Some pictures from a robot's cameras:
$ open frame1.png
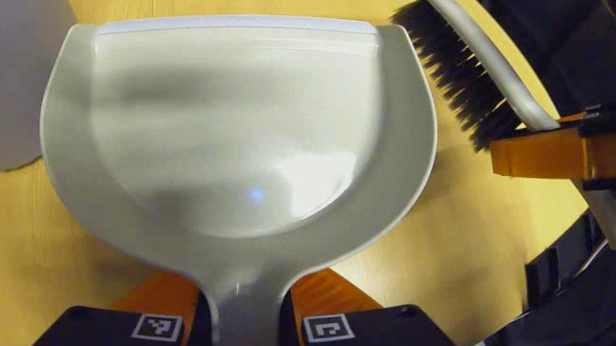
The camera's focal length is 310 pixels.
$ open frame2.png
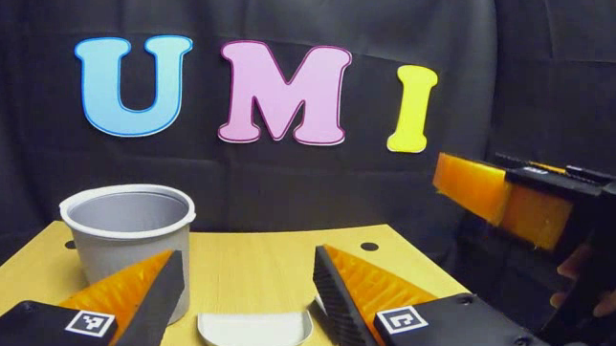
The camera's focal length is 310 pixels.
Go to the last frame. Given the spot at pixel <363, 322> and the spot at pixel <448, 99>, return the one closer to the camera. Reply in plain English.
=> The spot at pixel <363, 322> sits closer.
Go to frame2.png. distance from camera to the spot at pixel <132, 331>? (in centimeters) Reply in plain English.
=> The spot at pixel <132, 331> sits about 7.9 cm away.
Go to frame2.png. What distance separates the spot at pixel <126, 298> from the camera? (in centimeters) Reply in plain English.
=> Maybe 9.6 cm.
